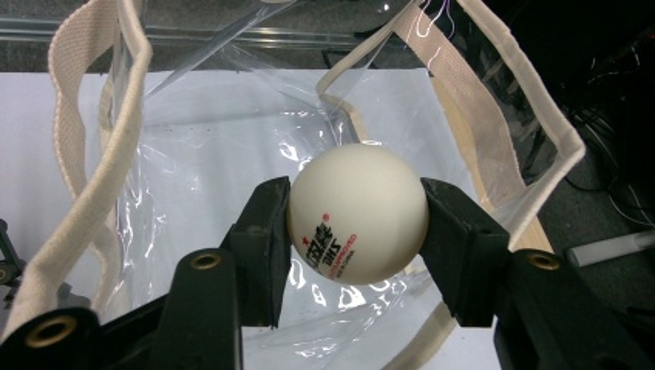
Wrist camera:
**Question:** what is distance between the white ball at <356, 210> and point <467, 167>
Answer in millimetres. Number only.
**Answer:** 359

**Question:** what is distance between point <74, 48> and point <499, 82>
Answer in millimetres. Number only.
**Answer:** 245

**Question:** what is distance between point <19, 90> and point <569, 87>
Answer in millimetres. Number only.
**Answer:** 1699

